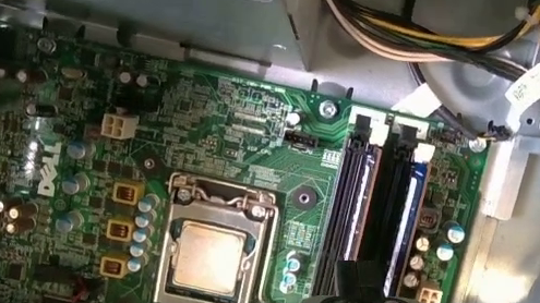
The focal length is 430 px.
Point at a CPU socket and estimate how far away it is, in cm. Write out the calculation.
Location: (224, 223)
Edge pixels: (164, 240), (268, 260)
Size in the image = √((268 - 164)² + (260 - 240)²) = 106 px
Actual size ≈ 5.0 cm
Distance = focal length × actual size / size in the image = 430 × 5.0 / 106 = 20.3 cm
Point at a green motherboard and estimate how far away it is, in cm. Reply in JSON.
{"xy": [170, 189], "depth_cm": 20.0}
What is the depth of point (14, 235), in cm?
20.8
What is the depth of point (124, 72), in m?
0.198
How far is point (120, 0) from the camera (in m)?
0.112
